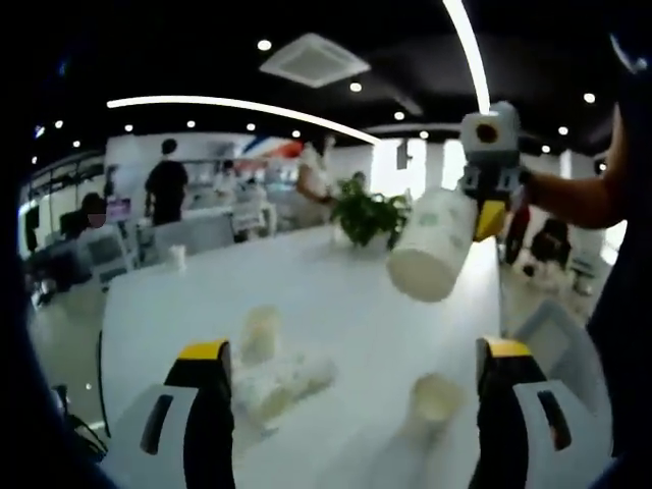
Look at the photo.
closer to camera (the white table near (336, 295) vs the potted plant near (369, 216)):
The white table
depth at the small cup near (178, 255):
66.8 cm
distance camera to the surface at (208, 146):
369.7 cm
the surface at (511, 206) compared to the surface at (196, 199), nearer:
The surface at (511, 206)
